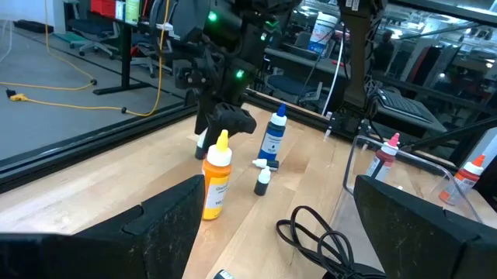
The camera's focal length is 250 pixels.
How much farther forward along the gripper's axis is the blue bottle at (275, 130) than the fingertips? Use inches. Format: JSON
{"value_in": 13.4}
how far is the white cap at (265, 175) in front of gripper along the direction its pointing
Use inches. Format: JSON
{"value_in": 10.2}
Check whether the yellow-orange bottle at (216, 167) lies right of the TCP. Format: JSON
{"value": false}
